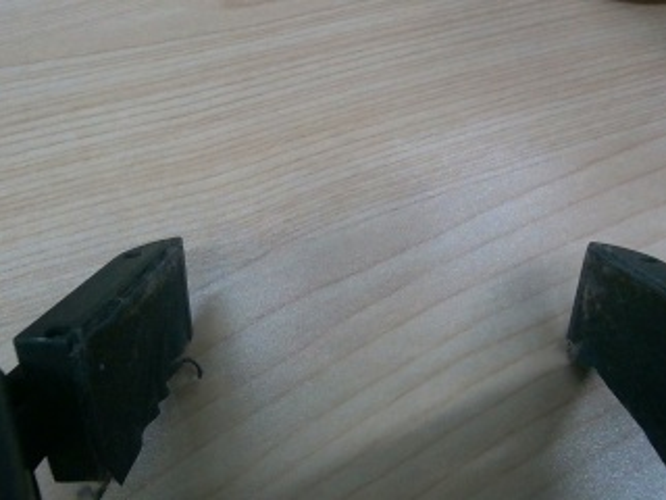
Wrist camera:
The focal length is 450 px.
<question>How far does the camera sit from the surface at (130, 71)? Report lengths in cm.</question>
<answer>13.9 centimeters</answer>
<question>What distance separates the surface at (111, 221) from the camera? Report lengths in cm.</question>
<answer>11.7 centimeters</answer>
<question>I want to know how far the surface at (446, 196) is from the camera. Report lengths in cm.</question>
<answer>11.9 centimeters</answer>
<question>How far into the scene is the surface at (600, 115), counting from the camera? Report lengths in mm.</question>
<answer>130 millimeters</answer>
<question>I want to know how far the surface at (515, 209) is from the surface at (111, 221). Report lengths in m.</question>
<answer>0.105 meters</answer>
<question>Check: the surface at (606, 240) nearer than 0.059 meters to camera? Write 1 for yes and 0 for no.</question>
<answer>0</answer>
